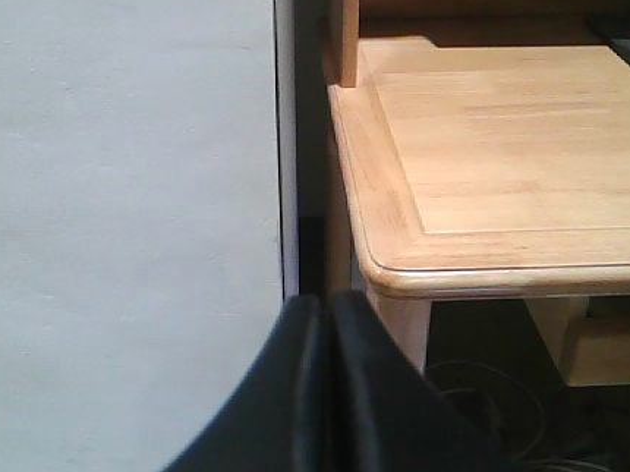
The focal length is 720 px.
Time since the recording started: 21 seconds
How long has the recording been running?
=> It has been running for 21 seconds.
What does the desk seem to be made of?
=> Light-coloured wood
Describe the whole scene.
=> A large pale grey panel fills the left side, and a light brown desk stands to the right of it. Dark, blurry gripper fingers reach up from the bottom edge. Some thin cables can be seen in the dark space under the desk.
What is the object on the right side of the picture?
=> It is a desk or table with a rounded front corner.
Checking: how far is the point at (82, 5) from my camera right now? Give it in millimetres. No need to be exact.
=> Approximately 649 mm.
